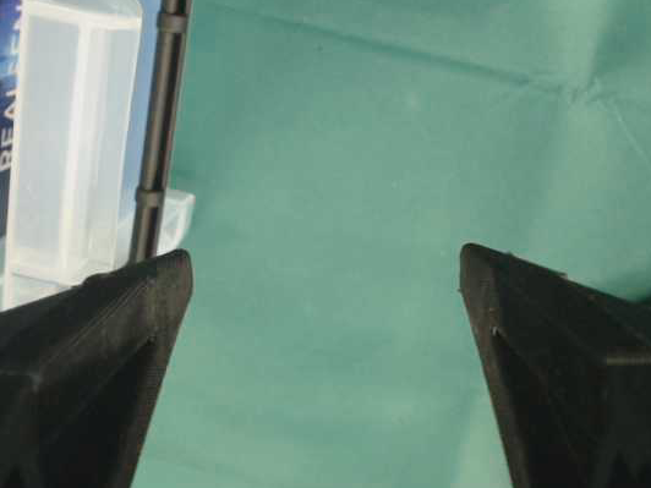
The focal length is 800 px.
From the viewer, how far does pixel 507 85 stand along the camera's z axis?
0.349 m

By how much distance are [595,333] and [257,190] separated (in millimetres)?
289

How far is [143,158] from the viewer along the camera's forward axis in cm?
26.4

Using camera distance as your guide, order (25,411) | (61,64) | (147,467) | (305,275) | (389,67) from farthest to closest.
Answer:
1. (147,467)
2. (305,275)
3. (389,67)
4. (61,64)
5. (25,411)

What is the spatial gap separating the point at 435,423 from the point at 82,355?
323 mm

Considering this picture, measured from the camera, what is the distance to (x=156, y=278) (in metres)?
0.140

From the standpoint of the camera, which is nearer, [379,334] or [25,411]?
[25,411]

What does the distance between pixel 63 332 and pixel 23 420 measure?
1.8 cm

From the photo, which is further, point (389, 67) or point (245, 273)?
point (245, 273)

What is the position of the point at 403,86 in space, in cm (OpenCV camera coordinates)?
(3.5, -7.1, 35.6)

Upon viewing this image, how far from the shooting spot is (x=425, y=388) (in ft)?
1.326

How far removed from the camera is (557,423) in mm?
122

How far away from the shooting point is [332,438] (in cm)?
42.2

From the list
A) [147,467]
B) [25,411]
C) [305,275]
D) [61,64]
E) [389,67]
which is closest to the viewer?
[25,411]

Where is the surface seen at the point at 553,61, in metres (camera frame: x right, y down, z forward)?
(0.099, -0.079, 0.343)

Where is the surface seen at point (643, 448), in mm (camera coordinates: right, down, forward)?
(35, 23, 89)

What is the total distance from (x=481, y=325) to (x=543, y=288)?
0.097ft

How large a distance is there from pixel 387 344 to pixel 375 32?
15.2cm

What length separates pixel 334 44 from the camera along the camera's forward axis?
0.354 metres

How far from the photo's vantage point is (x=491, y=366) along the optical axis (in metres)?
0.144

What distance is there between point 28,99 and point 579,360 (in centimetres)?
14.7

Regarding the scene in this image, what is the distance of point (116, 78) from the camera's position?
200mm
